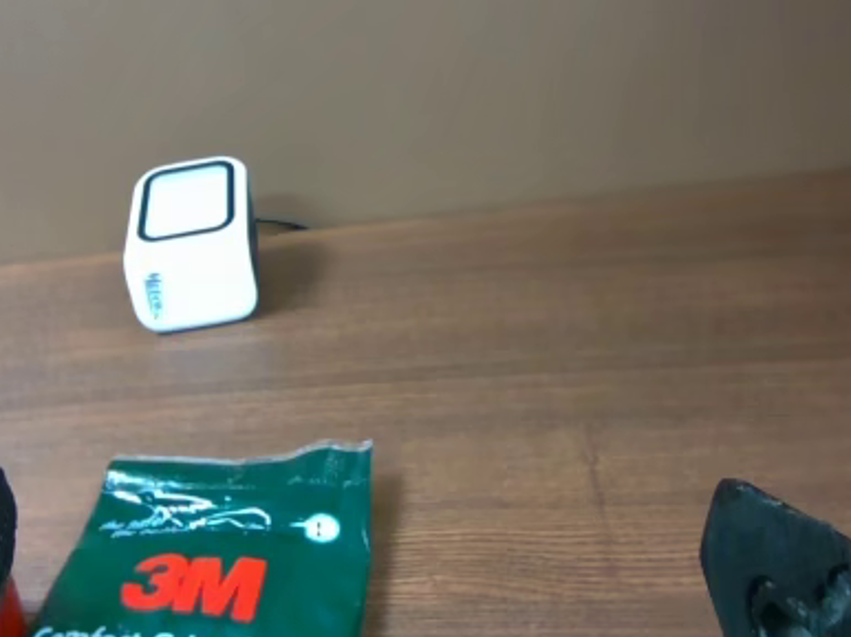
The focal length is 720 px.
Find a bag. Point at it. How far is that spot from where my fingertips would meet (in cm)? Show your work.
Where the fingertips would meet: at (357, 513), depth ≈ 9.5 cm
Bag: at (221, 554), depth ≈ 30.6 cm
Ahead = object depth − fingertip depth = 30.6 − 9.5 = 21.1 cm
Right of the fingertips ≈ -5.9 cm
Down from the fingertips ≈ 9.6 cm
Straight-line distance = √(ahead² + right² + down²) = √(21.1² + (-5.9)² + 9.6²) = 23.9 cm
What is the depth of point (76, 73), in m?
0.596
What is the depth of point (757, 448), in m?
0.336
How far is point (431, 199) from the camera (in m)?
0.630
